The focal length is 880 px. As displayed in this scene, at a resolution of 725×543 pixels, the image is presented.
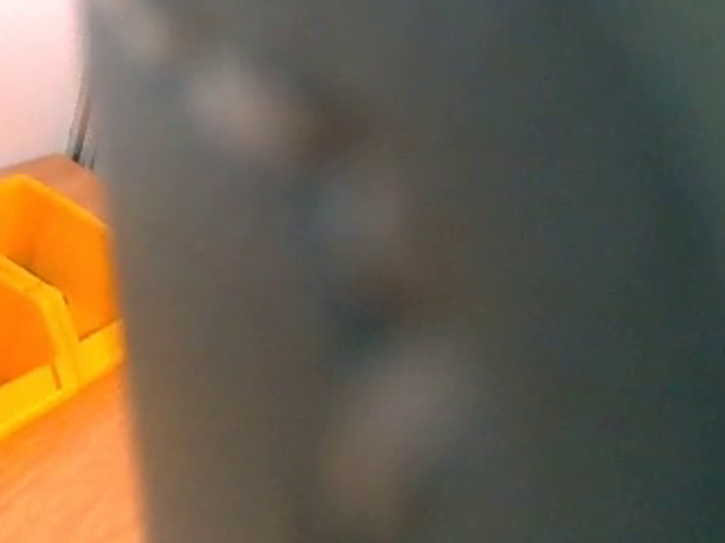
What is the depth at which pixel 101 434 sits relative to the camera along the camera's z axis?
60.9cm

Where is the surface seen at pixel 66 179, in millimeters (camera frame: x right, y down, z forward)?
(-311, -96, 899)

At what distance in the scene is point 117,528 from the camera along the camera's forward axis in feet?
1.790

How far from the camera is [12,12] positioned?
0.772 m

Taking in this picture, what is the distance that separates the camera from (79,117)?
95.1 cm

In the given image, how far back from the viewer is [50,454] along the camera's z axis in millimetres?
576

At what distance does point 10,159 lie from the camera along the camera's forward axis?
87.8cm

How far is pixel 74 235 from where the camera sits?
0.700m

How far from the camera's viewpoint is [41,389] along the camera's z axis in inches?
22.40

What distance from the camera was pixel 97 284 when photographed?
0.705 meters
